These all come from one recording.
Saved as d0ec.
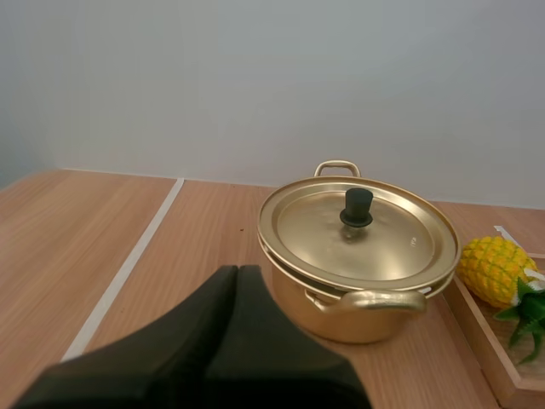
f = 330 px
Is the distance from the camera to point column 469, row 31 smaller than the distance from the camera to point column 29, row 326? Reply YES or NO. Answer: NO
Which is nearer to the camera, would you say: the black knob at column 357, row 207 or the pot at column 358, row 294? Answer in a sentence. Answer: Looking at the black knob at column 357, row 207 and the pot at column 358, row 294, the camera sits closer to the pot.
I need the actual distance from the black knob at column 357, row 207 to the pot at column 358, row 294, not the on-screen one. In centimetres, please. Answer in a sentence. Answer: The Euclidean distance from the black knob at column 357, row 207 to the pot at column 358, row 294 measures 9.0 centimetres.
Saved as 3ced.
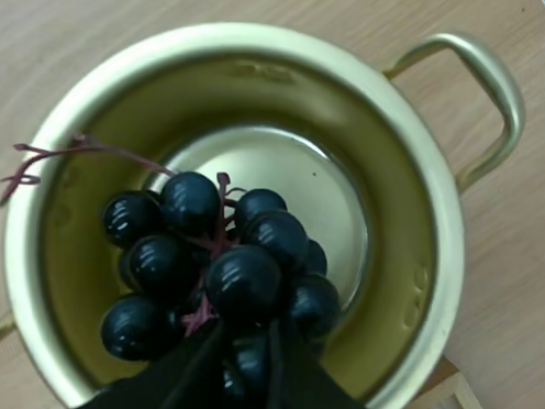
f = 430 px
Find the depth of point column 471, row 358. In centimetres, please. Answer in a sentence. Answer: Judging by eye, point column 471, row 358 is 21.8 centimetres from the camera.
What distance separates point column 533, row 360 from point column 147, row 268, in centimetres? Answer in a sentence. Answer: The vector from point column 533, row 360 to point column 147, row 268 has a length of 21.0 centimetres.
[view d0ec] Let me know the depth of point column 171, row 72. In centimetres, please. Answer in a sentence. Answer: Point column 171, row 72 appears at a camera distance of 42.3 centimetres.
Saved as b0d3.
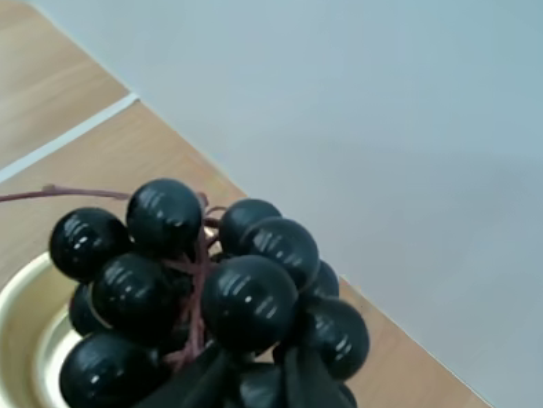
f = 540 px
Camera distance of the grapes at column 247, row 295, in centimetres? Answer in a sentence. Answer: The z-distance from the camera to the grapes at column 247, row 295 is 11.5 centimetres.
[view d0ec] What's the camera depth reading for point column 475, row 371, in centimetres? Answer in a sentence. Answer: Judging by eye, point column 475, row 371 is 25.7 centimetres from the camera.
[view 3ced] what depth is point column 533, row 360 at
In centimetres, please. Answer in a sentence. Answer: In camera coordinates, point column 533, row 360 has a depth of 21.8 centimetres.
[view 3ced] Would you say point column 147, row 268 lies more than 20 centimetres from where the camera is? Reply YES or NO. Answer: NO
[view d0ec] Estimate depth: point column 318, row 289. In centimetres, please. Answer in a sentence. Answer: From where the picture was taken, point column 318, row 289 is about 22.9 centimetres away.
